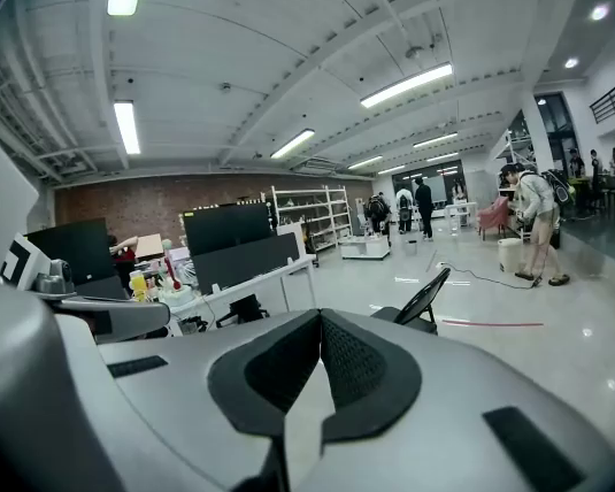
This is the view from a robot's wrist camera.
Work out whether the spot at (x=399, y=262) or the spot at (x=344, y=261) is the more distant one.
spot at (x=344, y=261)
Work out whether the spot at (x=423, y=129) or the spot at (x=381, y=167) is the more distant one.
spot at (x=381, y=167)
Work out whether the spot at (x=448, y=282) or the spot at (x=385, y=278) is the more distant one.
spot at (x=385, y=278)
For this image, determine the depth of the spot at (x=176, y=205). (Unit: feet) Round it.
10
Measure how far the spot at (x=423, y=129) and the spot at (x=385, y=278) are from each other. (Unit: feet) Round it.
13
